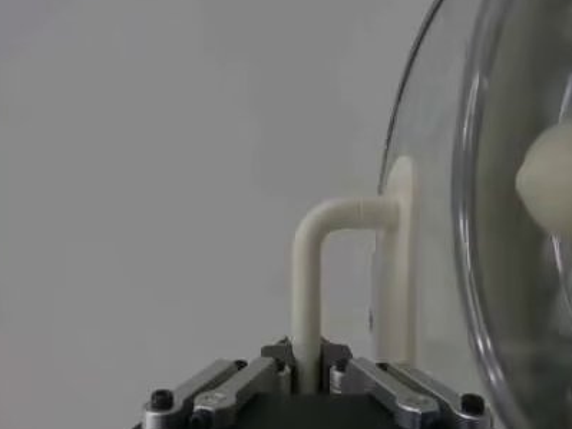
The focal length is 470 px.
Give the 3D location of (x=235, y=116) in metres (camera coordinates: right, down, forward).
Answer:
(-0.060, -0.115, 0.565)

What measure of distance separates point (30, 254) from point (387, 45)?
0.490m

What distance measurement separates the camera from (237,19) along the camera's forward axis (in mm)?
545

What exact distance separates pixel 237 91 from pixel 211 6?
0.097 m

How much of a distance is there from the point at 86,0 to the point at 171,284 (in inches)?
13.51

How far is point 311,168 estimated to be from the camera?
566mm

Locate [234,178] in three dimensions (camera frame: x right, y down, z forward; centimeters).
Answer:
(-6.2, -4.2, 56.8)

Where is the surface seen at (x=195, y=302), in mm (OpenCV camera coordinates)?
(-109, 105, 565)

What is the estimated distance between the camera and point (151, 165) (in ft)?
1.858

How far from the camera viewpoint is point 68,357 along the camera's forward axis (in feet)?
1.860

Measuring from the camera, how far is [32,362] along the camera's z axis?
0.567m

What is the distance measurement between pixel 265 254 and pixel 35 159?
0.299 metres

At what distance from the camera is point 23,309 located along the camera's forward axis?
22.34 inches

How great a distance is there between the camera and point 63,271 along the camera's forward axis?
56.9cm

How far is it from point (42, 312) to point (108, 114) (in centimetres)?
25.3

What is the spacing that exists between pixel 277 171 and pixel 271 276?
0.125m

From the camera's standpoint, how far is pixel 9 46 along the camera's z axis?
56.1 cm

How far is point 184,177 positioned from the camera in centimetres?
56.8
